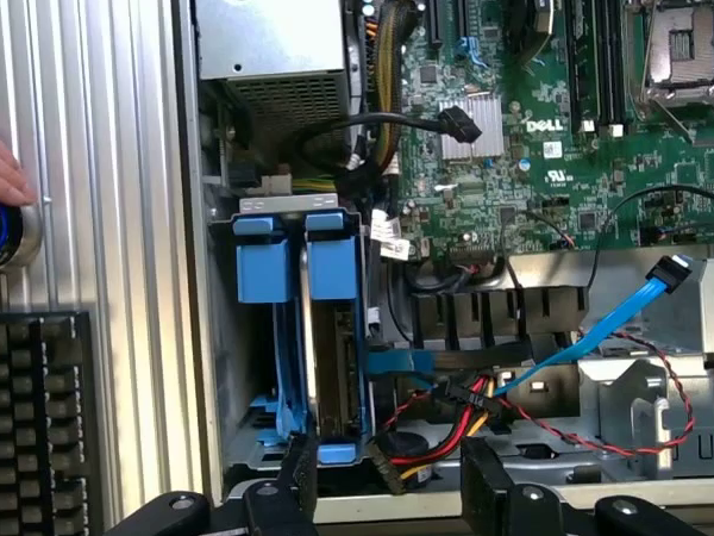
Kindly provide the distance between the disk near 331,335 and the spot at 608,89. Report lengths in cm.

approximately 27.3 centimeters

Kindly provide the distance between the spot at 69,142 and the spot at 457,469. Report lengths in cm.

approximately 37.4 centimeters

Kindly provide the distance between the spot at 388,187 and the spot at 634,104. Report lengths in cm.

approximately 20.1 centimeters

